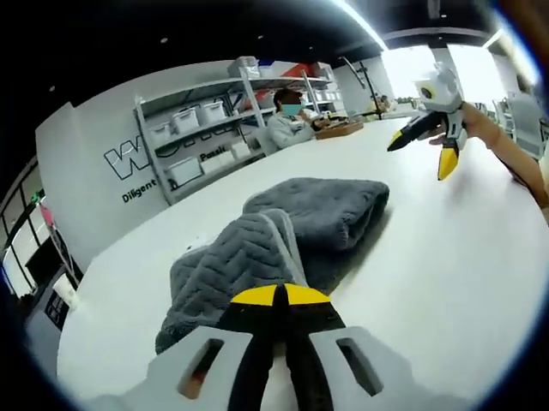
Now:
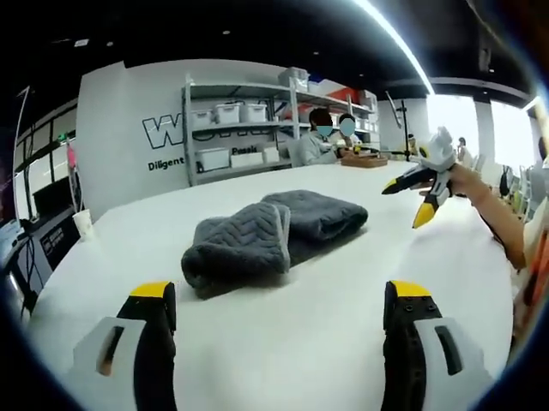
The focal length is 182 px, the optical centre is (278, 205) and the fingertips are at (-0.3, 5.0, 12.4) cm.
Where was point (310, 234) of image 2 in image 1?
[334, 245]
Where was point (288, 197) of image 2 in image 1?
[278, 193]
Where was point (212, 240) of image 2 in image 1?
[188, 307]
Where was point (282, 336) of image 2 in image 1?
out of view
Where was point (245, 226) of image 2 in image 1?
[232, 264]
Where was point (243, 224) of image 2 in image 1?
[227, 263]
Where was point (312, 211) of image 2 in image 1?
[321, 208]
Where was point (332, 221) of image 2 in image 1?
[357, 216]
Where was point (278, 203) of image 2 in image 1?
[267, 207]
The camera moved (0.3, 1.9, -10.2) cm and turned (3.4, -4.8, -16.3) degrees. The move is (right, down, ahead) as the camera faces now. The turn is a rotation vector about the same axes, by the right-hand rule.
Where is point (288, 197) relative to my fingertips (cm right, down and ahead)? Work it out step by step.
Same point in image 1: (278, 193)
Lens distortion: small
Corrected for the turn = (278, 193) rotated by (-3.4, 4.8, 16.3) degrees = (295, 206)
Parallax in y = 206 − 197 = 9 px, too small to triangulate
Depth ≈ 37.1 cm
Right of the camera = (x − centre x) × depth ÷ focal length = (288 − 278) × 37.1 ÷ 182 = 2.0 cm
Down from the camera = (y − centre y) × depth ÷ focal length = (197 − 205) × 37.1 ÷ 182 = -1.6 cm
From the fingertips = (right, down, depth) − fingertips = (2.0, -1.6, 37.1) − (-0.3, 5.0, 12.4) = (2.3, -6.6, 24.7) cm
Is that point where the fingertips would close? no
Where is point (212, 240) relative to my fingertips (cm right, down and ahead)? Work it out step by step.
Same point in image 1: (188, 307)
Lens distortion: too large to triangulate
Depth ≈ 21.7 cm
Right of the camera ≈ -8.3 cm
Down from the camera ≈ 4.5 cm
From the fingertips = (right, down, depth) − fingertips = (-8.3, 4.5, 21.7) − (-0.3, 5.0, 12.4) = (-8.0, -0.5, 9.3) cm
Is that point where the fingertips would close? no
